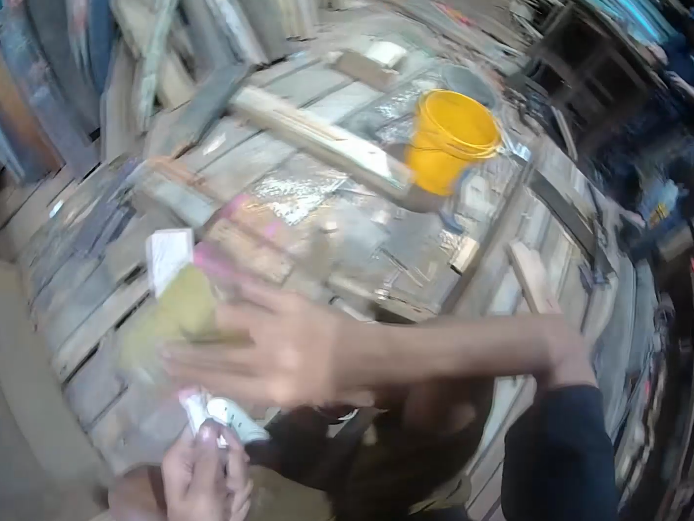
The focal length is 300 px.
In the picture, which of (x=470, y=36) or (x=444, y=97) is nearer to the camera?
(x=444, y=97)

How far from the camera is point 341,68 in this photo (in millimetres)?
1089

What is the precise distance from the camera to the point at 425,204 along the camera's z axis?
916mm

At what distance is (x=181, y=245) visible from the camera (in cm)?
20.4

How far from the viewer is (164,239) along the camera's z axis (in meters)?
0.203

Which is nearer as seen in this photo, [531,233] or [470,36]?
[531,233]

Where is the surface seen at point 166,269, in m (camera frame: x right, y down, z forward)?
(-0.135, 0.008, 0.198)

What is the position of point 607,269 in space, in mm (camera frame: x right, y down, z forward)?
(1165, 50, 973)

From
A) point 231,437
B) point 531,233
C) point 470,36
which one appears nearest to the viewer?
point 231,437

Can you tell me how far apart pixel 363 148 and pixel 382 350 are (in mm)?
815

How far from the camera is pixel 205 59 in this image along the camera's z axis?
2.670ft

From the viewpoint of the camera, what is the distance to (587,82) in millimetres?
1206

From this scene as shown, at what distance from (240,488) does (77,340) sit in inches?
30.70

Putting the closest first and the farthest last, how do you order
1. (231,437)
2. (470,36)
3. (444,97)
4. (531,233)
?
(231,437) → (444,97) → (531,233) → (470,36)

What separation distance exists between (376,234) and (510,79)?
1.369 meters

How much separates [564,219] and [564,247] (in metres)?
0.118

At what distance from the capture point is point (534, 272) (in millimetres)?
795

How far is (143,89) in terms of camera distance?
0.707 m

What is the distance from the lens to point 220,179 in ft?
2.663

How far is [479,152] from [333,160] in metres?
0.449

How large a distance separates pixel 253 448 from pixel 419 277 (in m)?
0.609

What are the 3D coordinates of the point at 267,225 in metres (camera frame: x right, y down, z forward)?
(-0.212, -0.092, 0.790)
